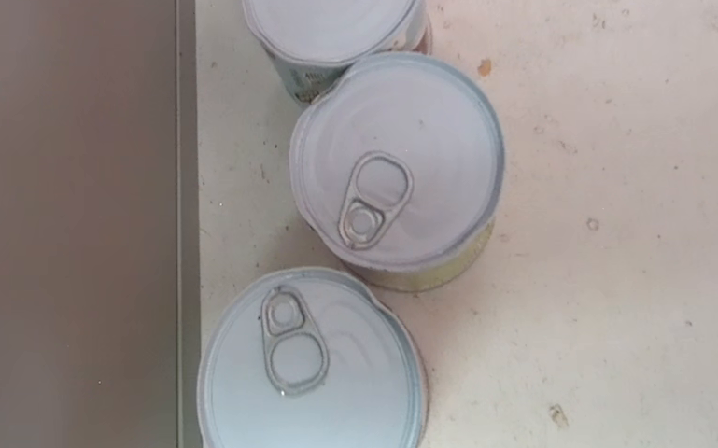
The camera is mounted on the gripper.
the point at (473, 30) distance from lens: 29.3 centimetres
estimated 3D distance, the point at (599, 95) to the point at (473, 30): 6.0 centimetres
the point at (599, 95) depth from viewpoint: 27.9 centimetres
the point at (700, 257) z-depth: 26.3 centimetres
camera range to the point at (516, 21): 29.1 centimetres
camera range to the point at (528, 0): 29.2 centimetres
